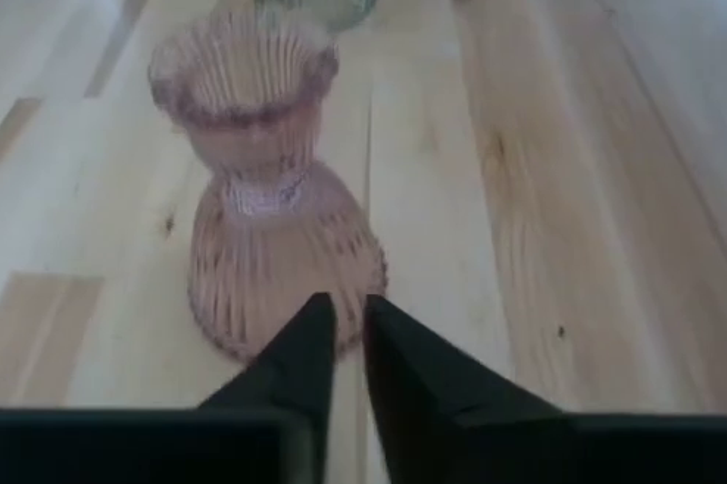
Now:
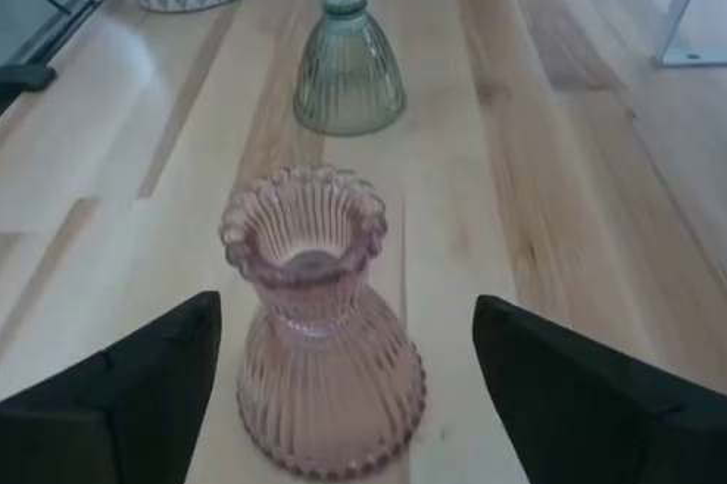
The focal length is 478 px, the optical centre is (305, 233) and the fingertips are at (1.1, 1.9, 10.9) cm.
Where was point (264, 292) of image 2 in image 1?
[199, 140]
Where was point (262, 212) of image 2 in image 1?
[200, 56]
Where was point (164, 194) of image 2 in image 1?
[113, 95]
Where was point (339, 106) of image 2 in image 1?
[303, 2]
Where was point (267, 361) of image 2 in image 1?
[215, 252]
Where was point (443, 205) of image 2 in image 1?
[412, 104]
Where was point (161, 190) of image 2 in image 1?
[110, 90]
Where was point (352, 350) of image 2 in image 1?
[307, 230]
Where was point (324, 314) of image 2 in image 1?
[270, 173]
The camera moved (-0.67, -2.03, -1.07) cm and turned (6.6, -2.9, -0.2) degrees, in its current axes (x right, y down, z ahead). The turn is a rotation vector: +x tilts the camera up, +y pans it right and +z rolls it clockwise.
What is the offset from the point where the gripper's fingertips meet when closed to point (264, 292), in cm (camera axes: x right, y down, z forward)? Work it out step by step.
In image 1: (199, 140)
Lens distortion: small
Corrected for the turn = (199, 140) rotated by (-6.6, 2.9, 0.2) degrees = (226, 196)
Disparity in y = 196 - 292 = -96 px
Pixels from centre = 196 - 233 = -37 px
Depth = (focal length × move down - pixels from centre × move ahead) / disparity = (478 × (-2.03) - (-37) × (-1.07)) / (-96) = (-970.34 - 39.59) / (-96) = -1009.93 / (-96) = 10.5 cm
Right of the camera = (x - centre x) × depth / focal length = (264 - 305) × 10.5 / 478 = -0.9 cm
Down from the camera = (y - centre y) × depth / focal length = (292 - 233) × 10.5 / 478 = 1.3 cm
Offset = (right, down, depth) - fingertips = (-0.9, 1.3, 10.5) - (1.1, 1.9, 10.9) = (-2.0, -0.6, -0.4) cm
Is that point where the fingertips would close? yes
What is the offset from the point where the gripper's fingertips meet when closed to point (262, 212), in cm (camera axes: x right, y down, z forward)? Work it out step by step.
In image 1: (200, 56)
Lens distortion: small
Corrected for the turn = (200, 56) rotated by (-6.6, 2.9, 0.2) degrees = (229, 117)
Disparity in y = 117 - 212 = -95 px
Pixels from centre = 117 - 233 = -116 px
Depth = (focal length × move down - pixels from centre × move ahead) / disparity = (478 × (-2.03) - (-116) × (-1.07)) / (-95) = (-970.34 - 124.12) / (-95) = -1094.46 / (-95) = 11.5 cm
Right of the camera = (x - centre x) × depth / focal length = (262 - 305) × 11.5 / 478 = -1.0 cm
Down from the camera = (y - centre y) × depth / focal length = (212 - 233) × 11.5 / 478 = -0.5 cm
Offset = (right, down, depth) - fingertips = (-1.0, -0.5, 11.5) - (1.1, 1.9, 10.9) = (-2.1, -2.4, 0.6) cm
Is that point where the fingertips would close? no
